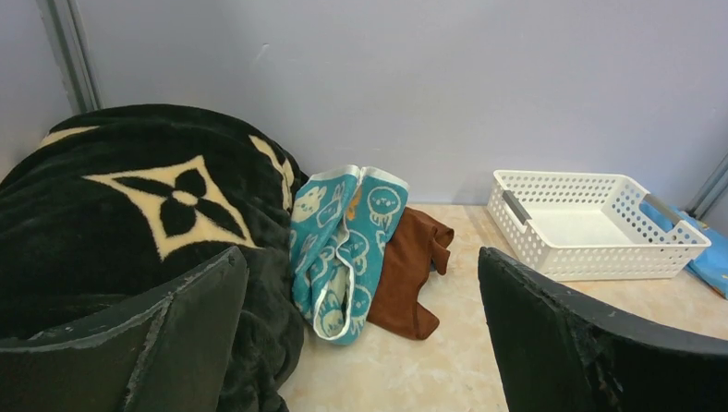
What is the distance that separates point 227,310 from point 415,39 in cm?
57.7

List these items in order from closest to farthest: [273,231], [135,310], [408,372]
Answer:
1. [135,310]
2. [273,231]
3. [408,372]

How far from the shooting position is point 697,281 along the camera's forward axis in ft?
2.207

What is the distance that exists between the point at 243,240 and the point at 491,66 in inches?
19.58

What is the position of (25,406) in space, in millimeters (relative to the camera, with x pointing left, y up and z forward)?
(47, -28, 55)

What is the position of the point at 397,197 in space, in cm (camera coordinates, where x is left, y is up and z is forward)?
(-4.9, 1.3, 58.4)

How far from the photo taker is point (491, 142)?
2.419ft

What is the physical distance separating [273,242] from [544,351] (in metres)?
0.364

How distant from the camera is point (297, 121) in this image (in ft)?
2.191

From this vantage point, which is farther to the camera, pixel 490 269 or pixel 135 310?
pixel 490 269

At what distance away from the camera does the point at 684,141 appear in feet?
2.608

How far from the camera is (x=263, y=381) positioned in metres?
0.338

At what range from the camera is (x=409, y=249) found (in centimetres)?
56.0

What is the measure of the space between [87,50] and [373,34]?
41.2 centimetres

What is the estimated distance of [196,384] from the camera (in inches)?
4.08

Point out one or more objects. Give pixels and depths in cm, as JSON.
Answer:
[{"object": "white perforated basket", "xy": [601, 252], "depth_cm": 59.3}]

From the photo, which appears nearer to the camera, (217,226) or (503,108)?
(217,226)

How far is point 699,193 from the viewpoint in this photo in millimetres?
881
